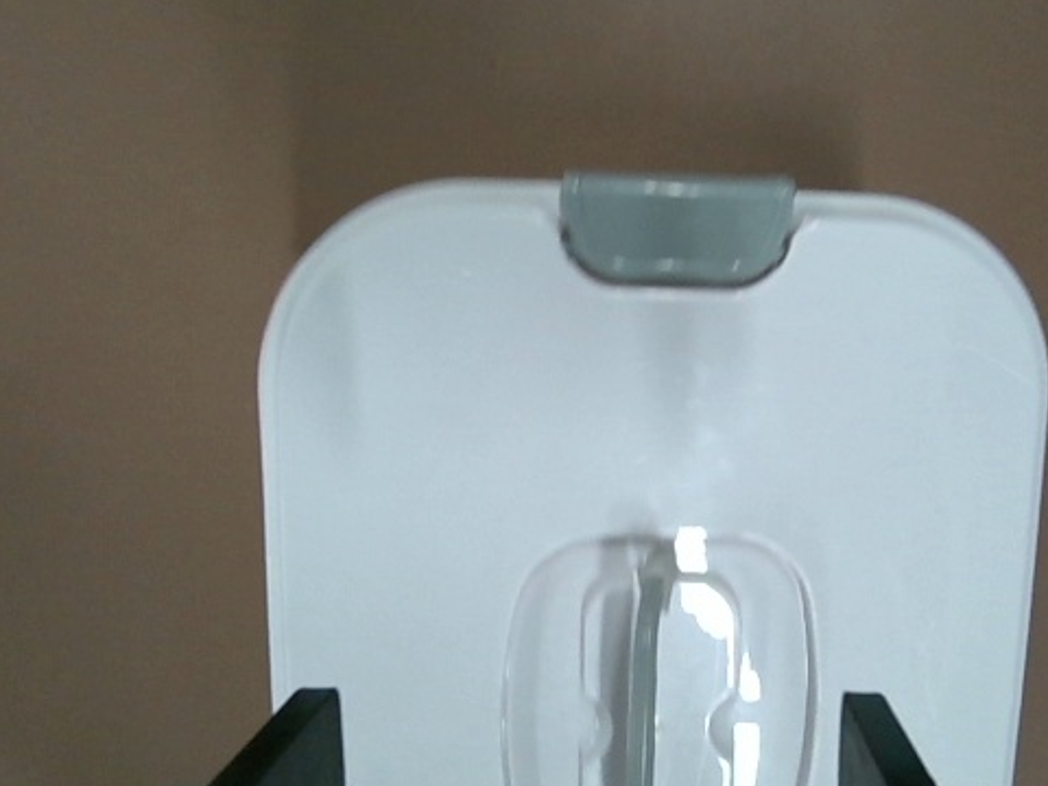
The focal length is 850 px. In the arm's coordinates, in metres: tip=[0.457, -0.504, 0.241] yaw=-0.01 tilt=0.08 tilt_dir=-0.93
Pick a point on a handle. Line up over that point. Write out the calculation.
Handle: at (642, 725)
Where the gripper would land: (595, 583)
Gap right in the image ≈ 0.013 m
Gap up in the image ≈ -0.044 m
Image right, in the arm's axes = (cos(yaw), sin(yaw)) = (cos(-0.01), sin(-0.01)) = (1.000, -0.010)
Image up, in the arm's axes = (-sin(yaw), cos(yaw)) = (0.010, 1.000)
Move = gap right × image right + gap up × image up = 0.013 × (1.000, -0.010) + (-0.044) × (0.010, 1.000) = (0.013, -0.044) m
Goal = tip + move = (0.457, -0.504) + (0.013, -0.044) = (0.470, -0.548) m
Distance to move = √(0.013² + (-0.044)²) = 0.046 m
Lined up before the move (within 0.02 m)? 0.046 ≥ 0.02, so no
